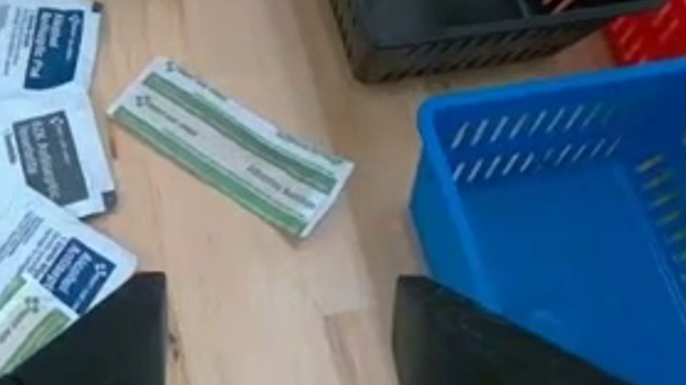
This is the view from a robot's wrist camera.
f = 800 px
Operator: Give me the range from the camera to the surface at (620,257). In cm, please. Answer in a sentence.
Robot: The z-distance from the camera to the surface at (620,257) is 31.5 cm.
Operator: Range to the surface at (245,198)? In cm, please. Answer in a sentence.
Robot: From the viewpoint of this photo, the surface at (245,198) is 29.0 cm away.
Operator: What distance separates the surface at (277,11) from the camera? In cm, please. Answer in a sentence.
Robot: In camera coordinates, the surface at (277,11) has a depth of 32.6 cm.
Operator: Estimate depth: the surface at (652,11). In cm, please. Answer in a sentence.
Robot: In camera coordinates, the surface at (652,11) has a depth of 29.7 cm.
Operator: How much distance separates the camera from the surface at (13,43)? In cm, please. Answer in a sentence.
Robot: The range from the camera to the surface at (13,43) is 29.2 cm.
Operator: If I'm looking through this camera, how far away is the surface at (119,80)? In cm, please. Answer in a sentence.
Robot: The camera is separated from the surface at (119,80) by 29.7 cm.
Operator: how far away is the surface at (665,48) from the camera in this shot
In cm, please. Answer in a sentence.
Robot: Relative to the camera, the surface at (665,48) sits at a depth of 31.6 cm.
